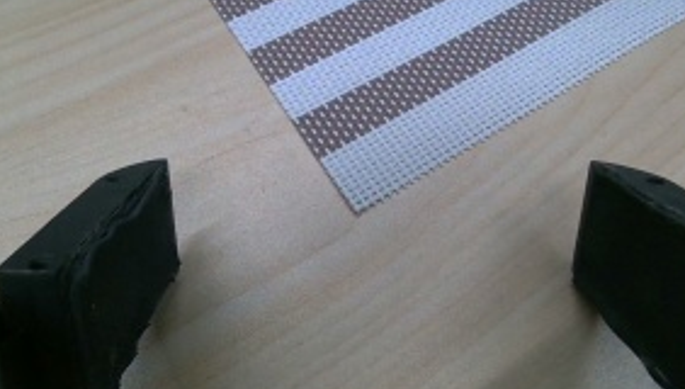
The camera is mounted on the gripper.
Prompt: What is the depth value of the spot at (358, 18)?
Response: Estimated at 13.0 centimetres.

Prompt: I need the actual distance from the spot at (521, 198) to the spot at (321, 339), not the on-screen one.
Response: That's roughly 5.0 centimetres.

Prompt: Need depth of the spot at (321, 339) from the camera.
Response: About 9.8 centimetres.

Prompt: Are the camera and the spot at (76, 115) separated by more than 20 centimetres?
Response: no

